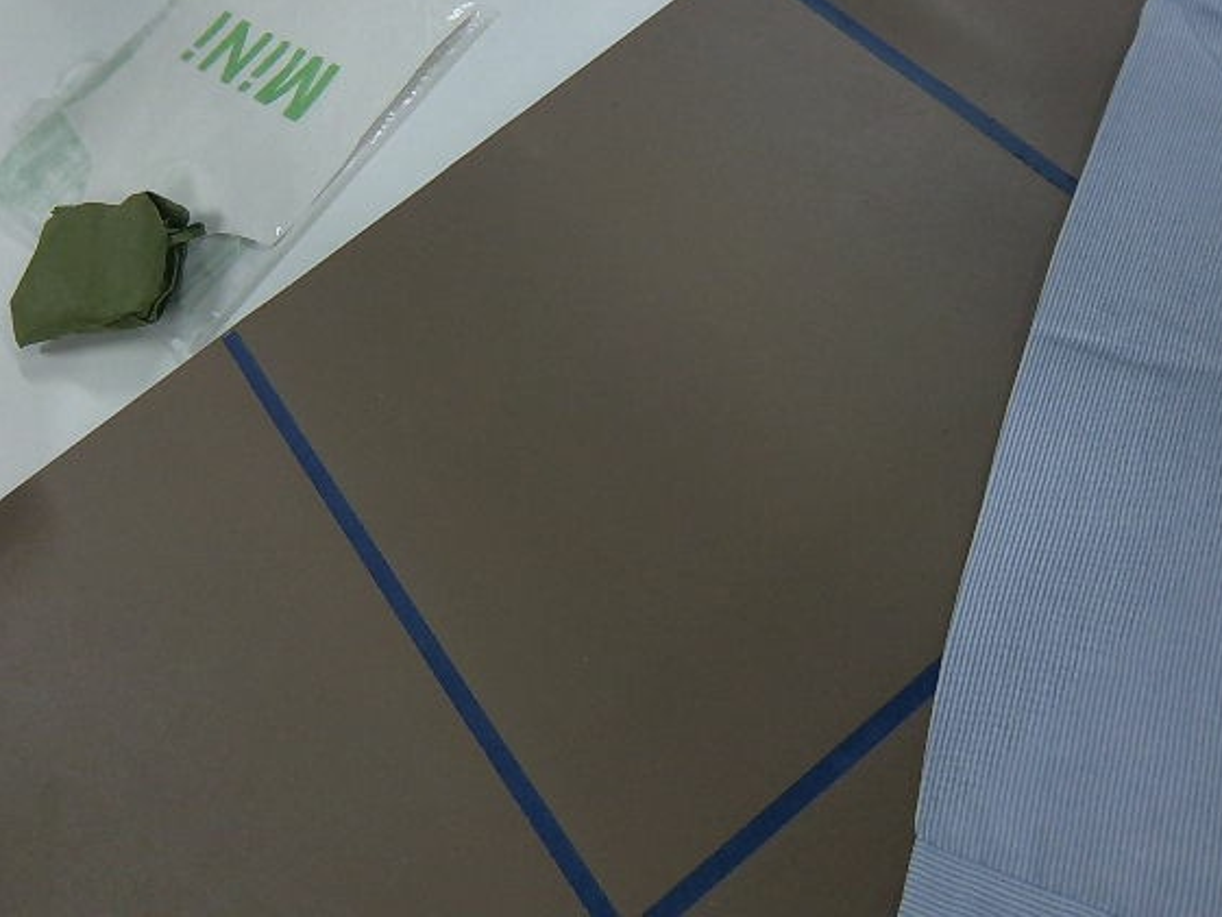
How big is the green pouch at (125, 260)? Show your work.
Actual size: about 12.6 cm
Edges: (20, 279), (183, 251)
Size in pixels = sqrt((183 - 20)^2 + (279 - 251)^2) = 165 px
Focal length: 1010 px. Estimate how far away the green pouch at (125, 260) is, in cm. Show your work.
Distance from the camera = focal length * actual size / size in pixels = 1010 * 12.6 / 165 = 77.1 cm
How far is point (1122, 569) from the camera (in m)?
0.440
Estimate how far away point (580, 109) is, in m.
0.617
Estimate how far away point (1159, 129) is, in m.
0.528
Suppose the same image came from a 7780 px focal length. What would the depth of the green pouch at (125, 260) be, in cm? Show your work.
Distance from the camera = focal length * actual size / size in pixels = 7780 * 12.6 / 165 = 594.1 cm
